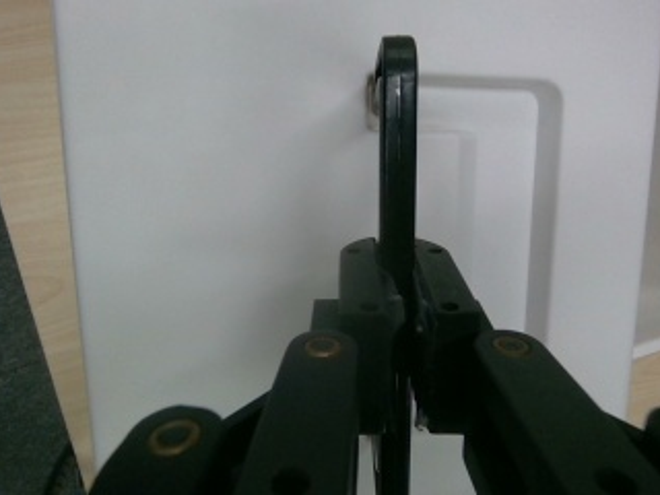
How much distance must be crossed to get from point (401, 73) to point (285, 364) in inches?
2.27

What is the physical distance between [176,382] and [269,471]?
127mm

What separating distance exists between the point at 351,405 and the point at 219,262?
0.105m

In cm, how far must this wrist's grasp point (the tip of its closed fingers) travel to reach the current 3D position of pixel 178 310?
8.4

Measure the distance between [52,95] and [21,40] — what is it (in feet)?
0.120

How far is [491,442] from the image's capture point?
0.227ft

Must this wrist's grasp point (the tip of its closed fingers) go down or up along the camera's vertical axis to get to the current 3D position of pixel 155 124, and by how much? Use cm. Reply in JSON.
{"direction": "up", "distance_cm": 4.4}

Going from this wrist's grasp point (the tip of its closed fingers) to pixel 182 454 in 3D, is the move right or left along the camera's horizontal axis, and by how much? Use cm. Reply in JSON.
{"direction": "left", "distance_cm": 3.3}

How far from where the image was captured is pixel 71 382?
0.980 ft

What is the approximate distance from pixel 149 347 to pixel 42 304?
178 millimetres

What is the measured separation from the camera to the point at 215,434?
5.8cm

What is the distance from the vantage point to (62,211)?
292mm

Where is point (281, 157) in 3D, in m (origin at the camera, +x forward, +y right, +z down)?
(0.147, -0.016, -0.029)

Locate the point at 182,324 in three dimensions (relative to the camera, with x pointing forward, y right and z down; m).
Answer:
(0.160, -0.052, 0.027)

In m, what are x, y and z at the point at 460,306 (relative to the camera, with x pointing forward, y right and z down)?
(0.079, 0.023, 0.011)

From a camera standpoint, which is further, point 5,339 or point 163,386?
point 5,339

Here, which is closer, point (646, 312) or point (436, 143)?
point (436, 143)

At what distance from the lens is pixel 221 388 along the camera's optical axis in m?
0.167

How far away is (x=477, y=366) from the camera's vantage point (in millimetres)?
72

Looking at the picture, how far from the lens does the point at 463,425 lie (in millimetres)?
80

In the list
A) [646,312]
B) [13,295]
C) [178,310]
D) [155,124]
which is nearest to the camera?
[155,124]

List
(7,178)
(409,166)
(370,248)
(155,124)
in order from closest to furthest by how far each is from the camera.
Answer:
(409,166), (370,248), (155,124), (7,178)

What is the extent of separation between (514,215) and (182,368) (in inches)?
5.31

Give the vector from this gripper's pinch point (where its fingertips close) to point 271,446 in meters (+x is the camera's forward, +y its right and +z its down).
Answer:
(-0.059, -0.022, 0.017)

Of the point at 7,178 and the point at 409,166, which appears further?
the point at 7,178

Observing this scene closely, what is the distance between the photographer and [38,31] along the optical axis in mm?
282

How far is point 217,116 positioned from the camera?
0.457 ft
